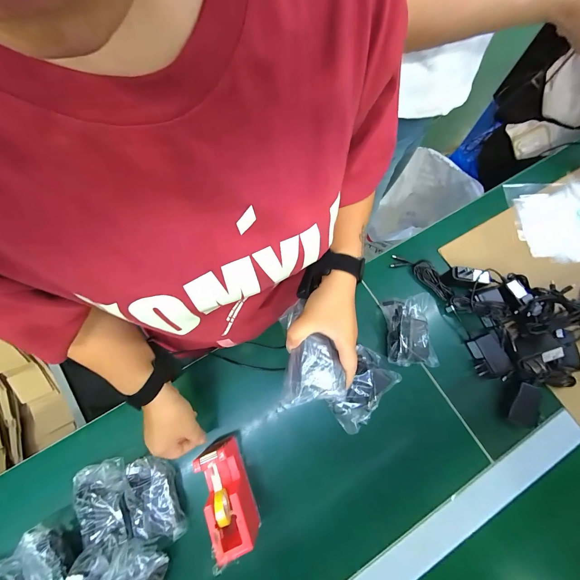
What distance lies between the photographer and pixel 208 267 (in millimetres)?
211

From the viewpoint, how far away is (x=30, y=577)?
384 mm

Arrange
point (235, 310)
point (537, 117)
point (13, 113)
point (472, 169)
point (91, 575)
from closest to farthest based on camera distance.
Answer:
point (13, 113)
point (235, 310)
point (91, 575)
point (537, 117)
point (472, 169)

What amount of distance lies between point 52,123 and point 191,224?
80 mm

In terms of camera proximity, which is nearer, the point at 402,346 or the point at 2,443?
the point at 402,346

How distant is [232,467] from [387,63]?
1.682 ft

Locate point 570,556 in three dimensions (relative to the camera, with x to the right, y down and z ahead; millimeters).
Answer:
(879, 835, 861)

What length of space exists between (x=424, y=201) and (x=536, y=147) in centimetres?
36.5

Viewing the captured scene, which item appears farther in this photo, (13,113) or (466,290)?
(466,290)

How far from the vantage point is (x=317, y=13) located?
0.159 metres

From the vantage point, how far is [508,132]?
2.684 ft

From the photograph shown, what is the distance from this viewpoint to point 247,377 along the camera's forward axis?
0.476 meters

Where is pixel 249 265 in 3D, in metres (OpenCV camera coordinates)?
(-0.033, -0.020, 0.224)

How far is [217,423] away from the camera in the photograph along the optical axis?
49.5 cm

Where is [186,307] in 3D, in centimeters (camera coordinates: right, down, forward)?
(-8.2, 1.4, 21.9)

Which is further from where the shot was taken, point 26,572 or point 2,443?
point 2,443

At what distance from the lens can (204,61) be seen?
5.52 inches

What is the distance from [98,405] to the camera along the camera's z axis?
1.932 feet

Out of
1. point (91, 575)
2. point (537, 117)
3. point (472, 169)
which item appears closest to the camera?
point (91, 575)

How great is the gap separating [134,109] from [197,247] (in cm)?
8.6

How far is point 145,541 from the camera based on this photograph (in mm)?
398

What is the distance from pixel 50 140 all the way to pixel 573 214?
2.884 feet

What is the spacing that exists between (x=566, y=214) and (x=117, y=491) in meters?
1.011
